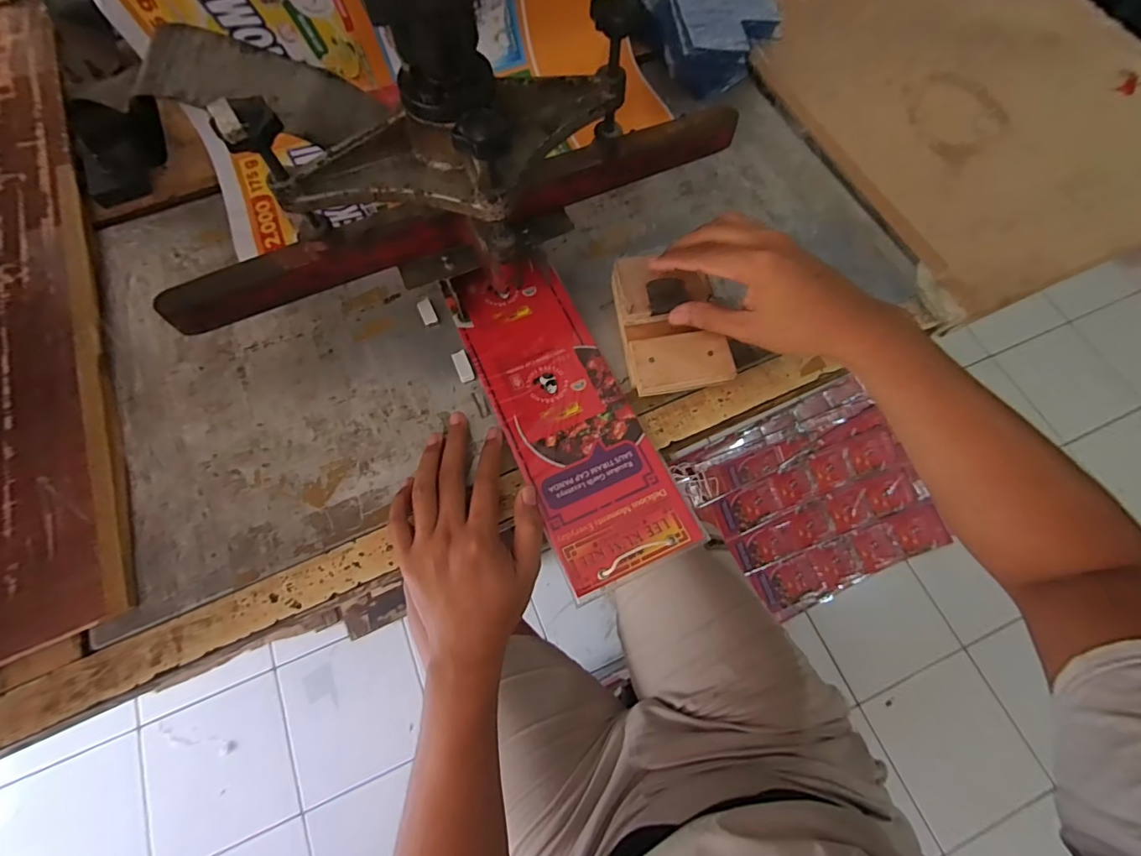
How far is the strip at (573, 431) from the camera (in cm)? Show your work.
Edges: (482, 272), (633, 573)
Physical size ≈ 28.4 cm
Apparent size = √((633 − 482)² + (573 − 272)²) = 337 px
Focal length ≈ 490 px
Depth = focal length × physical size / apparent size = 490 × 28.4 / 337 = 41.3 cm
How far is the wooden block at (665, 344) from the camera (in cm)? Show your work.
Edges: (647, 255), (673, 393)
Physical size ≈ 12.0 cm
Apparent size = √((673 − 647)² + (393 − 255)²) = 140 px
Depth = focal length × physical size / apparent size = 490 × 12.0 / 140 = 42.0 cm
